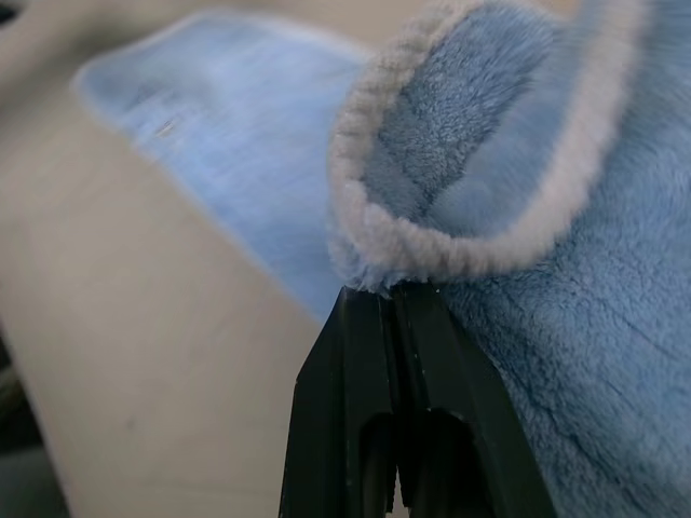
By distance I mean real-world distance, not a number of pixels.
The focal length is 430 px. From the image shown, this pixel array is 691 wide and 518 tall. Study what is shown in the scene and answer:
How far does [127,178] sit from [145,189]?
0.016 meters

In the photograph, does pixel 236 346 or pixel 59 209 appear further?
pixel 59 209

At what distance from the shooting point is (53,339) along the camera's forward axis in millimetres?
180

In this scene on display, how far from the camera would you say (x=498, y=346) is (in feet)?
0.279

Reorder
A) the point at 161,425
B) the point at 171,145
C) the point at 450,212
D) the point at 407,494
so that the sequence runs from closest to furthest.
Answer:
the point at 407,494, the point at 450,212, the point at 161,425, the point at 171,145

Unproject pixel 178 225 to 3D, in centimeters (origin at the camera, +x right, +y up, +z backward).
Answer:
(-7.4, 1.6, -19.4)

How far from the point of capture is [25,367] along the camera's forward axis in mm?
177

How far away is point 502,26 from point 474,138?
1.12 inches

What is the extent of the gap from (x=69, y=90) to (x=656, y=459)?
0.347 m

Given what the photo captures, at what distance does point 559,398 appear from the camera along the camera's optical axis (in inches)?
3.10

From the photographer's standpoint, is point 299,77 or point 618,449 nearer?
point 618,449

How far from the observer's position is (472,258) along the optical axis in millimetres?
77

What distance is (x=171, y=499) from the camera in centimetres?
13.6

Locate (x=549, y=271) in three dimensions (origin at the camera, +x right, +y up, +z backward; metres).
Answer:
(0.044, -0.003, -0.089)

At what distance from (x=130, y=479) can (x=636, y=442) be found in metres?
0.148

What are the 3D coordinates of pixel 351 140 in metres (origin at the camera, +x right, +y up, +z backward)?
(0.002, 0.024, -0.085)

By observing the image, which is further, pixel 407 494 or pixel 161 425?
pixel 161 425

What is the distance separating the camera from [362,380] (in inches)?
2.45

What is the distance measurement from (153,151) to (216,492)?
16.7 centimetres

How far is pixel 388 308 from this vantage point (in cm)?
7.3

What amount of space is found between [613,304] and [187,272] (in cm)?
15.3

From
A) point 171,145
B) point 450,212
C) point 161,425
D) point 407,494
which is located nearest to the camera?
point 407,494

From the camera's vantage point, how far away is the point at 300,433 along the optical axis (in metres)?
0.059
